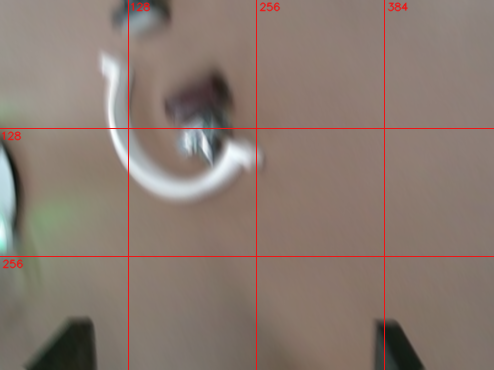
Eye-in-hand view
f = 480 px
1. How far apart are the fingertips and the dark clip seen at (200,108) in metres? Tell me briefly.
0.301 m, roughly.
